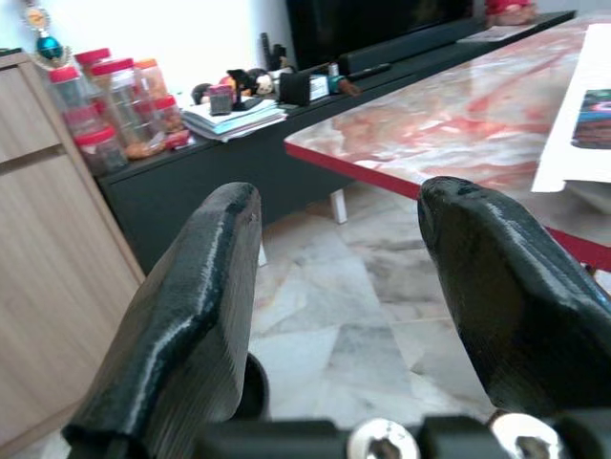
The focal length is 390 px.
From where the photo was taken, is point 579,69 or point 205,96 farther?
point 205,96

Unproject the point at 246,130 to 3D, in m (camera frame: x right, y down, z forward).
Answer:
(-0.159, -0.269, 1.133)

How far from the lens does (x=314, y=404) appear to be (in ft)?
3.207

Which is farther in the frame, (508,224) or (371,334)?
(371,334)

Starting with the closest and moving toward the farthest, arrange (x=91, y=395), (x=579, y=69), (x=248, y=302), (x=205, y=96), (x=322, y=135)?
(x=91, y=395), (x=248, y=302), (x=579, y=69), (x=322, y=135), (x=205, y=96)

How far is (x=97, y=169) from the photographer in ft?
3.426

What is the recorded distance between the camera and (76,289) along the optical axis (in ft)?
3.055

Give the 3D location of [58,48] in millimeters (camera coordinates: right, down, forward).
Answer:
(-736, -530, 1186)

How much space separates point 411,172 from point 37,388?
3.514 feet

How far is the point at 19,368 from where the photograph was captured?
3.041 ft

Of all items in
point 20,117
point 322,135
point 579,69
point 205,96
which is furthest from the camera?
point 205,96

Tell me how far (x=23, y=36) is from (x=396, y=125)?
4.058 ft

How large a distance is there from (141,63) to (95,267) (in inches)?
24.18

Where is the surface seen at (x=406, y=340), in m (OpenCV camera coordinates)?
(0.296, 0.332, 1.092)

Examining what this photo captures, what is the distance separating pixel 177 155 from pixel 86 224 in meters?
0.315

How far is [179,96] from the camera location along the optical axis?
4.417ft

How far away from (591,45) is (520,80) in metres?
0.114

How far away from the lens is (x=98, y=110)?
1074 millimetres

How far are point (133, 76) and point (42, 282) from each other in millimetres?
577

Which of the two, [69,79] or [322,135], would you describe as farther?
[69,79]

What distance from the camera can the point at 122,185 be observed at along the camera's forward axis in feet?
3.439

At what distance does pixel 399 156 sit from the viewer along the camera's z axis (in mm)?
403

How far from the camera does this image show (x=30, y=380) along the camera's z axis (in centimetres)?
95.0
